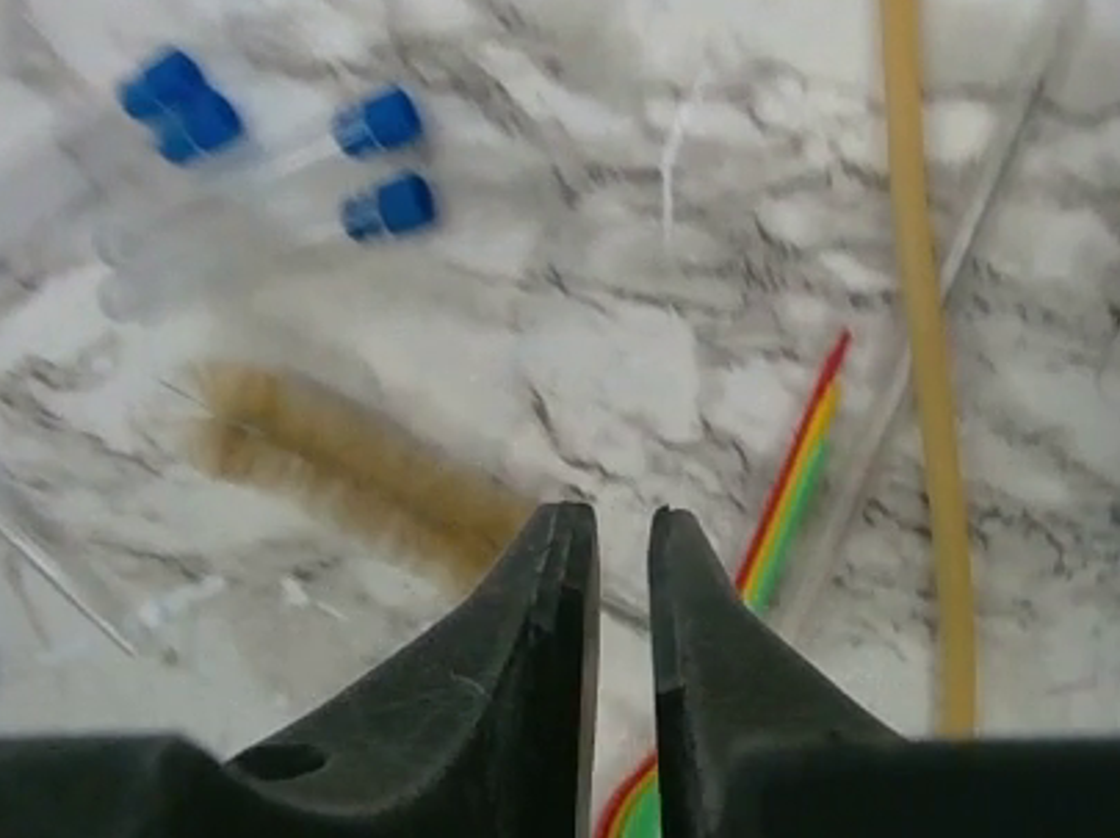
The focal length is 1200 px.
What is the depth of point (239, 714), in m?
0.30
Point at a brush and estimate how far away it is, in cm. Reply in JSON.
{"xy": [288, 435], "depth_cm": 28.7}
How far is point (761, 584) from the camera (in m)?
0.27
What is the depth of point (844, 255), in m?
0.26
